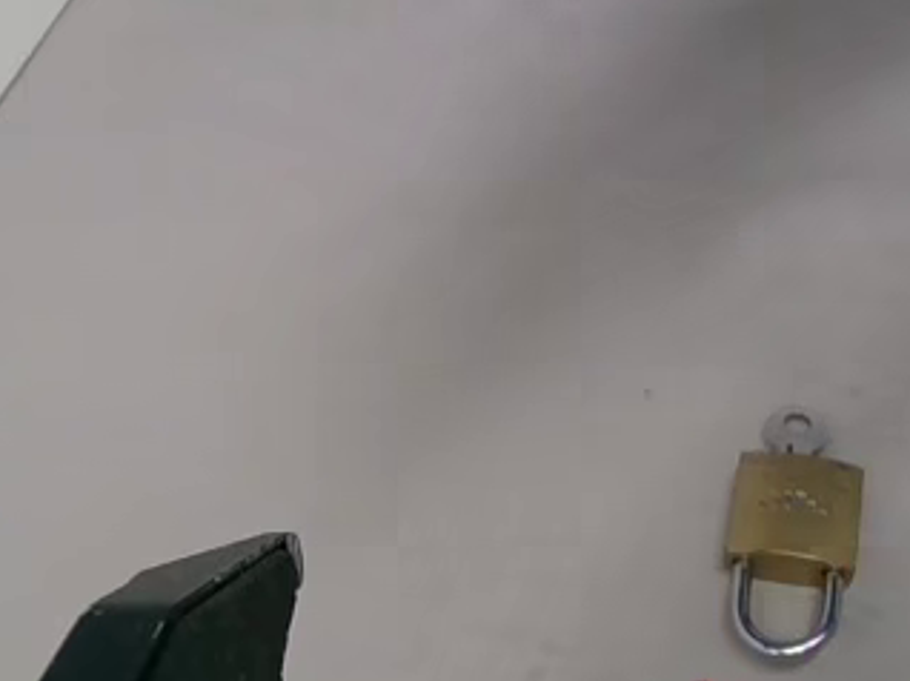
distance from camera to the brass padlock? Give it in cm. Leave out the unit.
19.8
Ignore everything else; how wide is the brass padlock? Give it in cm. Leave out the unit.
2.3
